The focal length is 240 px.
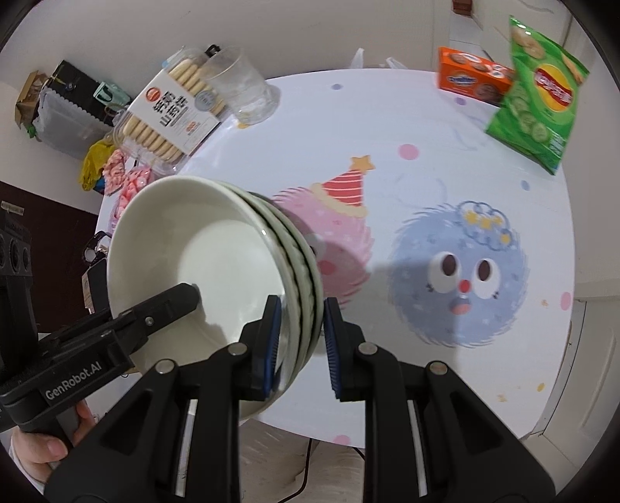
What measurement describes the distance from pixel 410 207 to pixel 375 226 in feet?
0.152

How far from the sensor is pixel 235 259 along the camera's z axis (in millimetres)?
133

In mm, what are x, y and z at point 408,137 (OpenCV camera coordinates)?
(138, -134, 260)

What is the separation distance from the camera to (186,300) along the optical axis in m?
0.130

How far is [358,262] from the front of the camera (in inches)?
10.02

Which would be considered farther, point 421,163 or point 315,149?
point 315,149

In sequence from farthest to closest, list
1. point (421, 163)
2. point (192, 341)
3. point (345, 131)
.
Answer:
point (345, 131) → point (421, 163) → point (192, 341)

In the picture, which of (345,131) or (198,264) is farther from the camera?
(345,131)

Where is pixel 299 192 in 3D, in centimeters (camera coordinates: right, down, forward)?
(-0.1, -6.4, 29.3)

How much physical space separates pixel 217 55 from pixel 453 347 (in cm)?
49.0

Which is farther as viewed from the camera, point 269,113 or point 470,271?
point 269,113

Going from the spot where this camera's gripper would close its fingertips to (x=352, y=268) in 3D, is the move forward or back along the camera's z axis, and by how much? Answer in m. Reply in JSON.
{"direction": "forward", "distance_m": 0.126}

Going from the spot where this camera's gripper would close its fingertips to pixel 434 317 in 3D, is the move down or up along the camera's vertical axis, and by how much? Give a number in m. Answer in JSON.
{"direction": "down", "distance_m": 0.043}

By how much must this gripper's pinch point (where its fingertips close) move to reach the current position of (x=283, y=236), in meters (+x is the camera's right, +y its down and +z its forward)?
(-0.008, -0.039, -0.034)

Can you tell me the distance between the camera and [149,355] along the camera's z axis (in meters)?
0.108

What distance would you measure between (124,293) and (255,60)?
112.8 centimetres

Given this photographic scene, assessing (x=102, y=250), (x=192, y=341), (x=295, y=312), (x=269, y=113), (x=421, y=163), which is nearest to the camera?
(x=295, y=312)

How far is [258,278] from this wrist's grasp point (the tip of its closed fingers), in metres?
0.030

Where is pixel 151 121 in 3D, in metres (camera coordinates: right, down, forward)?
(-0.237, -0.194, 0.289)

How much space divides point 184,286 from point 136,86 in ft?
4.959

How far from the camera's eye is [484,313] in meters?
0.196

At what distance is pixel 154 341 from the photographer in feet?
0.381

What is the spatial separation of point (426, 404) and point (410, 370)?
14mm

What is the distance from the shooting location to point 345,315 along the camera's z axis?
24.8 cm

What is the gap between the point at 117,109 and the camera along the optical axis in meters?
0.922

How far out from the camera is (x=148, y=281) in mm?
126

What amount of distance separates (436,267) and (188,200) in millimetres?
239
